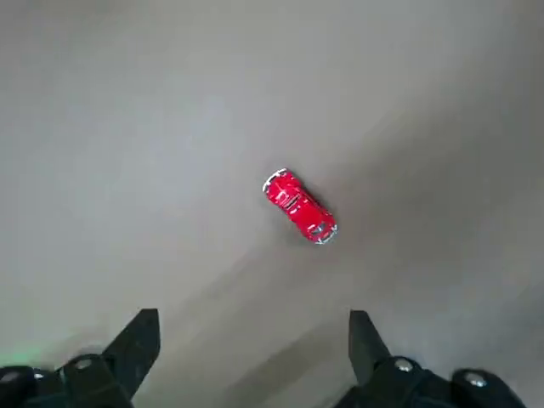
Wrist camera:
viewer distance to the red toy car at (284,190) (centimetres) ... 43.0
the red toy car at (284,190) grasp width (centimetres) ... 3.9
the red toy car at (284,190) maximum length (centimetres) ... 11.6
